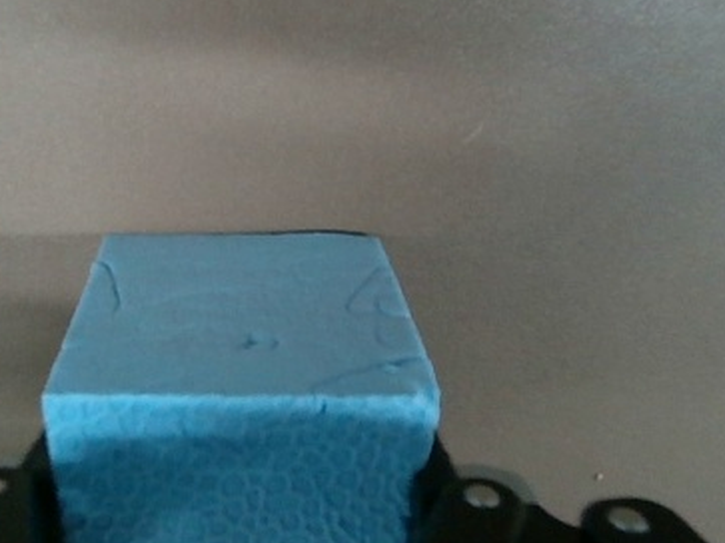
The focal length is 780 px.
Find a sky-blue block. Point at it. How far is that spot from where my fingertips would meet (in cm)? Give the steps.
Where the fingertips would meet: at (247, 450), depth ≈ 16.4 cm
Sky-blue block: at (242, 398), depth ≈ 11.7 cm
Ahead = object depth − fingertip depth = 11.7 − 16.4 = -4.7 cm
Right of the fingertips ≈ 0.2 cm
Down from the fingertips ≈ -2.6 cm
Distance = √(ahead² + right² + down²) = √((-4.7)² + 0.2² + (-2.6)²) = 5.4 cm
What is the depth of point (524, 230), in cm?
17.6
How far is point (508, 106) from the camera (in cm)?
16.6
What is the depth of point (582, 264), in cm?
18.0
